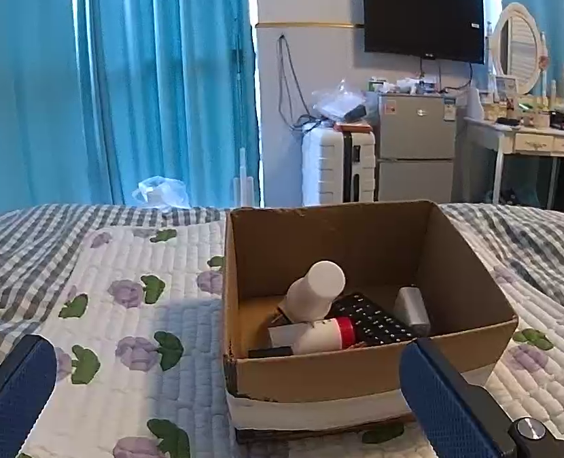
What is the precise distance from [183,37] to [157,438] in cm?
211.9

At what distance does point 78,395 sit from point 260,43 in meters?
2.040

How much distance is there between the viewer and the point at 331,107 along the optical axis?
1848mm

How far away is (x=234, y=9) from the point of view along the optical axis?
2.002 m

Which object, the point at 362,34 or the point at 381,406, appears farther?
the point at 362,34

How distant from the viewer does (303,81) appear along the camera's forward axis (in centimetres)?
207.3

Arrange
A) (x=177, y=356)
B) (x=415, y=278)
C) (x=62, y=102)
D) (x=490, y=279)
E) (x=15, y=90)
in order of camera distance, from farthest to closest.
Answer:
(x=62, y=102)
(x=15, y=90)
(x=415, y=278)
(x=177, y=356)
(x=490, y=279)

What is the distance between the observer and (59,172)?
169.1 centimetres

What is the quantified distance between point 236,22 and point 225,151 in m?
0.717

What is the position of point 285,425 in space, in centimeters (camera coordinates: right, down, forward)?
(0.6, 14.5, 28.5)

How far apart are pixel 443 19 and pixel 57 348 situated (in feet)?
7.485

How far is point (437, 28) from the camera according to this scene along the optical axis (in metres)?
1.939

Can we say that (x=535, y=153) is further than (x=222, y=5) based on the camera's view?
No

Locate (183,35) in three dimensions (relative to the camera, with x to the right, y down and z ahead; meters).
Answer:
(-0.497, -1.019, 1.989)

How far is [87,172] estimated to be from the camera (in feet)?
6.674

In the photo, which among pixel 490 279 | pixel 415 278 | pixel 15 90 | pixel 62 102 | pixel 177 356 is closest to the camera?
pixel 490 279

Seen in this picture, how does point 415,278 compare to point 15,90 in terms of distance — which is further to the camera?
point 15,90

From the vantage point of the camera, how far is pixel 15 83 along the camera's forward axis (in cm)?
126.7

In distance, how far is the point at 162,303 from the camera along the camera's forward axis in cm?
42.3

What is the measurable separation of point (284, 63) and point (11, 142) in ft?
4.503

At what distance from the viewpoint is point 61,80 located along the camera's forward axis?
169.3cm

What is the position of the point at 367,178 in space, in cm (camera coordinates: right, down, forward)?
(38.6, -22.4, 185.0)

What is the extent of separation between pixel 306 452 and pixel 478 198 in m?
2.178
